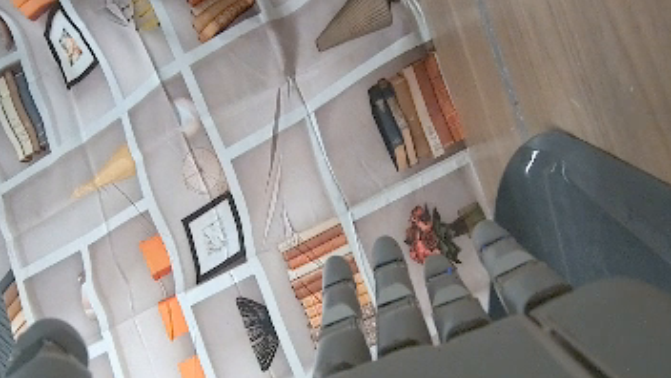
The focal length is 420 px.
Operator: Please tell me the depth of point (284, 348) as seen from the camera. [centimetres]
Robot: 63.4 cm
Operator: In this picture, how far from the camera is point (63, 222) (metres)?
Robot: 0.750 m
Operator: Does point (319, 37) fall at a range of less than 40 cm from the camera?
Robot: no
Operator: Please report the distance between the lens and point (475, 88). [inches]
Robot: 18.0 in
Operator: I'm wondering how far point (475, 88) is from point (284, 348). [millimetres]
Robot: 430 mm
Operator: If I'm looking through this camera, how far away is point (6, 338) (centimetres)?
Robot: 137.2 cm
